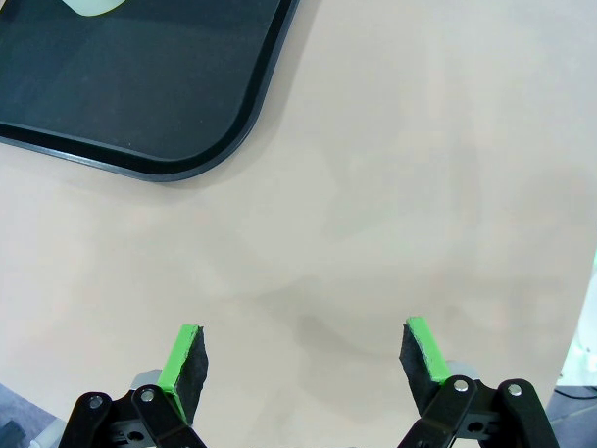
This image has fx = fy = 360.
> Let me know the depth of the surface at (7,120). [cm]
I'd estimate 19.8 centimeters.
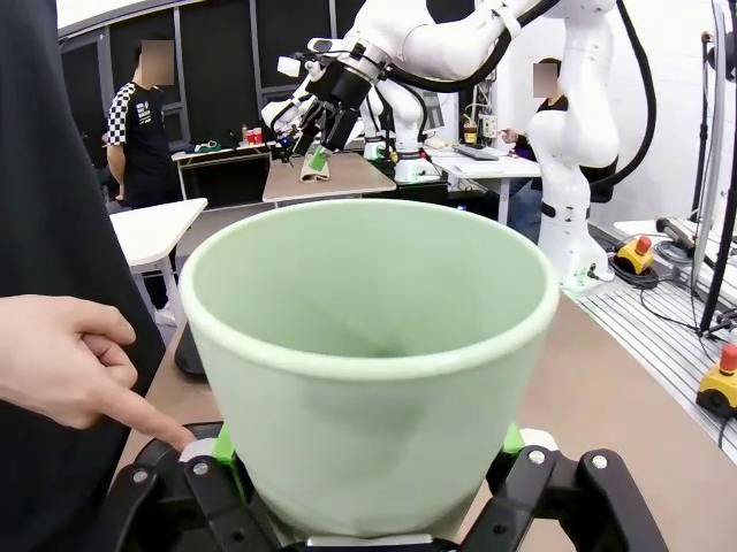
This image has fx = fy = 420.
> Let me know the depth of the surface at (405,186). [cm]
I'd estimate 182.9 centimeters.
